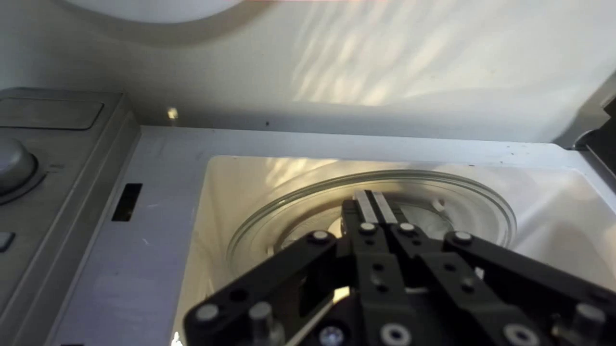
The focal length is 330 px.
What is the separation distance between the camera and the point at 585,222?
0.25 meters

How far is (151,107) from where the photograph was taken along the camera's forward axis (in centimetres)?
24.5

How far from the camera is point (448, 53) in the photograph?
8.80 inches

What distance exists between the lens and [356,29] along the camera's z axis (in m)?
0.21

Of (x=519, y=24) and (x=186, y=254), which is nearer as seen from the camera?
(x=186, y=254)

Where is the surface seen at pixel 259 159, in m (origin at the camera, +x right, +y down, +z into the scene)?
(-0.030, -0.009, 0.230)

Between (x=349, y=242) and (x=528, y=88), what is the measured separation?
0.22 metres

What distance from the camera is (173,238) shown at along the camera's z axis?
180mm

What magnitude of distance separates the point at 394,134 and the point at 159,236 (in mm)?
193

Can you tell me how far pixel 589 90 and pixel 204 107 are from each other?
29.2cm

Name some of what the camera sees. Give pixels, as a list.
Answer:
- glass turntable [260, 211]

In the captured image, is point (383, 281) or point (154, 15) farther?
point (154, 15)

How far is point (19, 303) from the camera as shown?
0.13 m

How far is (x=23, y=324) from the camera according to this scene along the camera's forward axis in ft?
0.42

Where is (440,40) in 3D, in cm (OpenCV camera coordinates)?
(9.0, -8.7, 21.6)

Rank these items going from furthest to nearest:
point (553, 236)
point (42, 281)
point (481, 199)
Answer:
point (553, 236) → point (481, 199) → point (42, 281)

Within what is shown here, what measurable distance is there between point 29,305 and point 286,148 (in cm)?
16.0

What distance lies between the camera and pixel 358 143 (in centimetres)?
24.7
